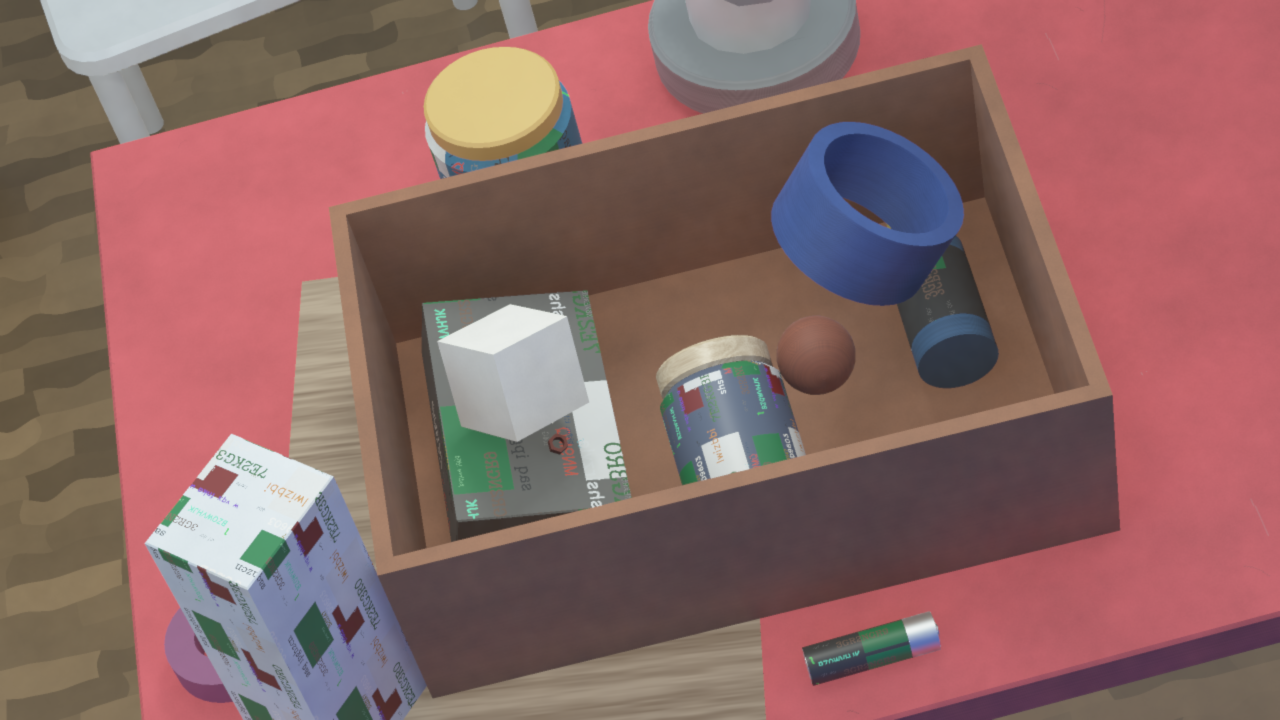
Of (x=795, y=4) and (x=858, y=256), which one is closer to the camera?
(x=858, y=256)

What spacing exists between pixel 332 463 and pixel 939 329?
1.184ft

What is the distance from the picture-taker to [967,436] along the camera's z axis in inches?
52.43

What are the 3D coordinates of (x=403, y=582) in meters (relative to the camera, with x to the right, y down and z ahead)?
(-0.120, 0.113, 1.344)

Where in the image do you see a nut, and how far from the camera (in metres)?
(559, 438), 1.450 metres

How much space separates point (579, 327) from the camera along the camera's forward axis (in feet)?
4.961

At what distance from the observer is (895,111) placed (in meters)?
1.508

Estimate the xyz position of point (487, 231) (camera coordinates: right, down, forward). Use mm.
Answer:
(-88, -74, 1525)

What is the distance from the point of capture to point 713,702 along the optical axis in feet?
4.579

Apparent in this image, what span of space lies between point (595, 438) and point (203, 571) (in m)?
0.275

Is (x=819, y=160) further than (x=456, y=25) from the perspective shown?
No

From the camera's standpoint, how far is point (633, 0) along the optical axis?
2963 mm

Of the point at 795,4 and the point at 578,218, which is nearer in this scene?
the point at 578,218

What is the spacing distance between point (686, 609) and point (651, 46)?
1.391 feet

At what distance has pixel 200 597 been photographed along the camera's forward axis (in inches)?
50.93

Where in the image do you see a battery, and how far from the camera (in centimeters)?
(871, 648), 137.7 centimeters

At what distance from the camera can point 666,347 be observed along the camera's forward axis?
154.7 cm

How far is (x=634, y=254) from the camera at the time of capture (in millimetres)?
1562

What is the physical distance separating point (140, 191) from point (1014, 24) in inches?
22.36
